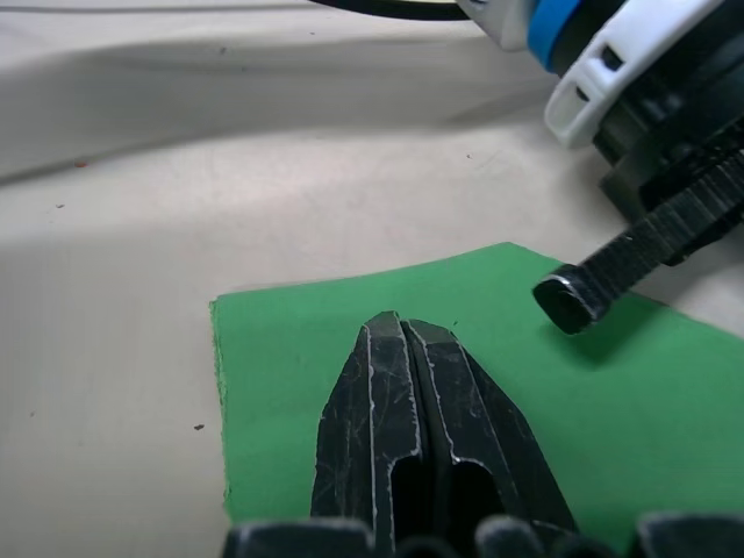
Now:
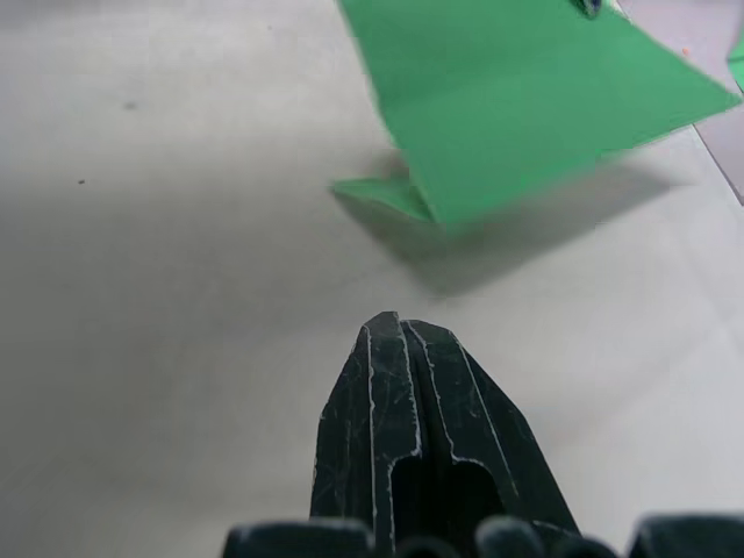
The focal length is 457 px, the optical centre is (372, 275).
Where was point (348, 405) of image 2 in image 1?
on the gripper
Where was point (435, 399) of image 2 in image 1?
on the gripper
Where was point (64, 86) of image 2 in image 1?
[193, 274]
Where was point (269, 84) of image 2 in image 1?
[477, 239]
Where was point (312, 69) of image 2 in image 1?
[539, 209]
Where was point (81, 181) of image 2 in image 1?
[200, 428]
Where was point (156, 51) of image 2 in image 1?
[314, 211]
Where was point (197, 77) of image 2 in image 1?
[370, 241]
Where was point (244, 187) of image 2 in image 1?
hidden
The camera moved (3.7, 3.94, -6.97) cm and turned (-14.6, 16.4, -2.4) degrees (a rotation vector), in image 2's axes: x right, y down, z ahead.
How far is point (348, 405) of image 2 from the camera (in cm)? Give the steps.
Same point in image 1: it moves with the camera, so can't triangulate
Depth by eye ≈ 6.6 cm
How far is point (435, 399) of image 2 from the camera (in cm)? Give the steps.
Same point in image 1: it moves with the camera, so can't triangulate
Depth by eye ≈ 6.6 cm
